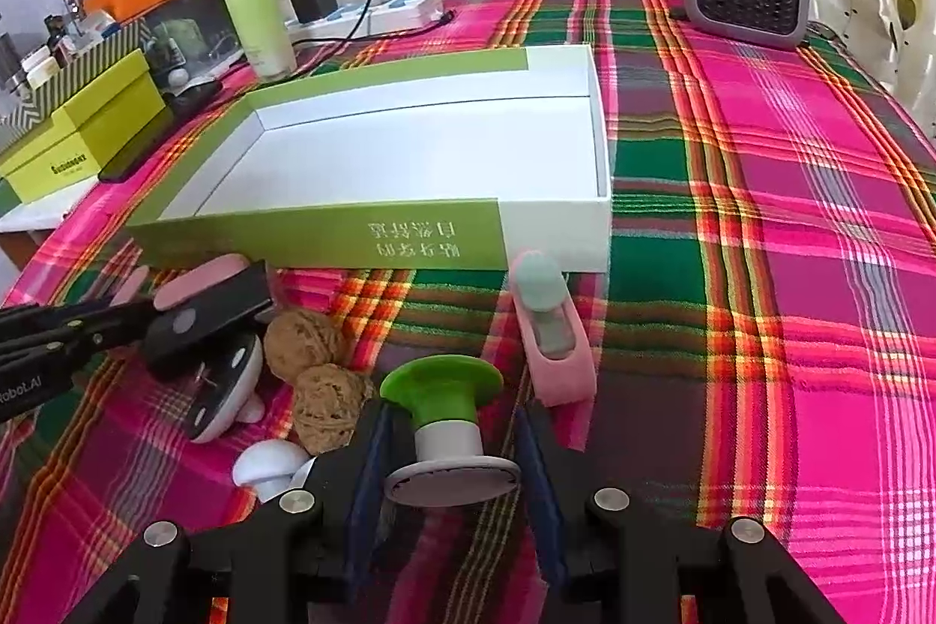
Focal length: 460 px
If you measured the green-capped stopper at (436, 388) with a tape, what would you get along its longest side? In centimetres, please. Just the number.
3.1

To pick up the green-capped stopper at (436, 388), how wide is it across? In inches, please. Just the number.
0.6

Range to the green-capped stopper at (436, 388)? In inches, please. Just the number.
4.5

